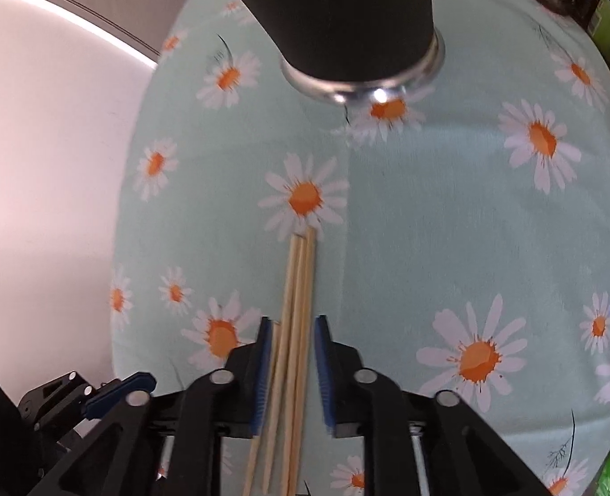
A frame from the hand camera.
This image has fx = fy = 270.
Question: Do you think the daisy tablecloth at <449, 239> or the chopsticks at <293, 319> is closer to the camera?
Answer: the daisy tablecloth

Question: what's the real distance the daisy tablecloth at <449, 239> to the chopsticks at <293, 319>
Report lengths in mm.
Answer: around 96mm

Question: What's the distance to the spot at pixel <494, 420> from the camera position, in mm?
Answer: around 104mm

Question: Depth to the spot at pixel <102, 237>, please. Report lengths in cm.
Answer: around 113.0cm

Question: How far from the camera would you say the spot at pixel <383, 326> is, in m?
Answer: around 0.135m

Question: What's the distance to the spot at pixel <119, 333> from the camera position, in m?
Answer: around 0.214m

